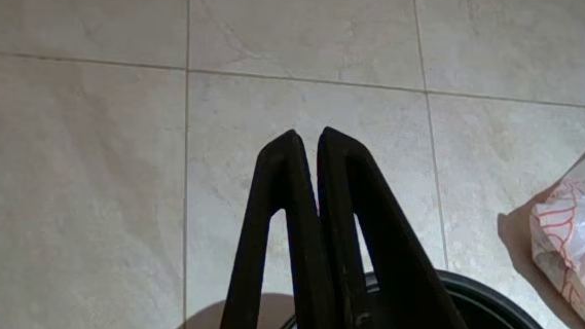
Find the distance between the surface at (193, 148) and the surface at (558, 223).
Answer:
0.409 m
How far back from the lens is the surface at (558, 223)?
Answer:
0.740 m
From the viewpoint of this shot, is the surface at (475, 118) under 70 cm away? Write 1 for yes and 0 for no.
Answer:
0
